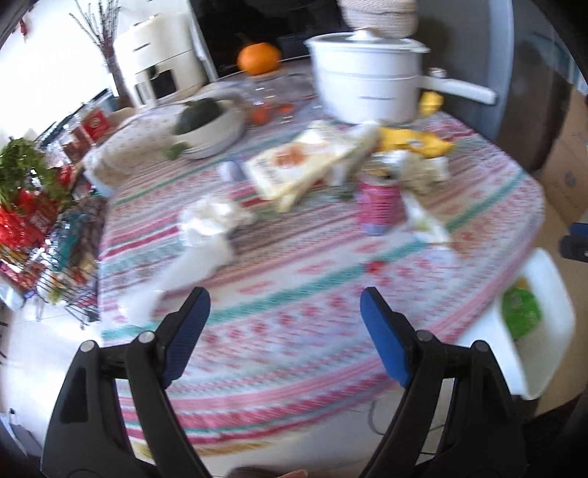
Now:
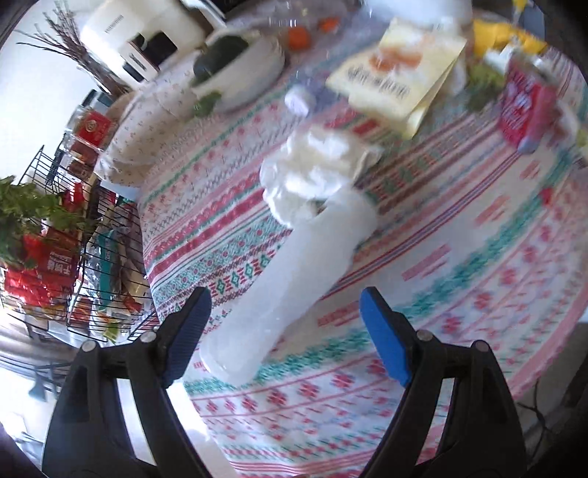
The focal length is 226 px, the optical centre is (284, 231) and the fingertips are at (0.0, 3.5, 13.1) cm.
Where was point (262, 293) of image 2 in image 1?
[158, 279]
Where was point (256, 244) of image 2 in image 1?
[173, 253]
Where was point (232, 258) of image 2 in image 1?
[157, 258]
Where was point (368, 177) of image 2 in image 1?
[246, 230]
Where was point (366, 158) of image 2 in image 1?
[243, 219]
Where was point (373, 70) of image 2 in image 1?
[272, 163]
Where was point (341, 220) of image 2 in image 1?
[210, 250]
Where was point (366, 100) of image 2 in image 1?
[256, 184]
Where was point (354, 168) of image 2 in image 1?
[230, 224]
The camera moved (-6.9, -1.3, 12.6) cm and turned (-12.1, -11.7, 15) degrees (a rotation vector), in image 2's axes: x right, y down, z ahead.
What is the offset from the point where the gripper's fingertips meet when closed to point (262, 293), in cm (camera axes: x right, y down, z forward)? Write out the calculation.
In image 1: (158, 279)
Lens distortion: too large to triangulate
Estimated depth ≈ 14.1 cm
Right of the camera = (x - centre x) * depth / focal length = (262 - 284) * 14.1 / 226 = -1.4 cm
Down from the camera = (y - centre y) * depth / focal length = (293 - 231) * 14.1 / 226 = 3.9 cm
From the fingertips = (right, down, depth) - fingertips = (-1.4, 3.9, 14.1) - (0.0, 3.5, 13.1) = (-1.4, 0.4, 1.0) cm
Between the fingers? maybe
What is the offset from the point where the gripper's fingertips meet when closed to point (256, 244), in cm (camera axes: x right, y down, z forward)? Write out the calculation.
In image 1: (173, 253)
Lens distortion: too large to triangulate
Estimated depth ≈ 20.7 cm
Right of the camera = (x - centre x) * depth / focal length = (256 - 284) * 20.7 / 226 = -2.6 cm
Down from the camera = (y - centre y) * depth / focal length = (244 - 231) * 20.7 / 226 = 1.2 cm
From the fingertips = (right, down, depth) - fingertips = (-2.6, 1.2, 20.7) - (0.0, 3.5, 13.1) = (-2.6, -2.3, 7.6) cm
Between the fingers? no
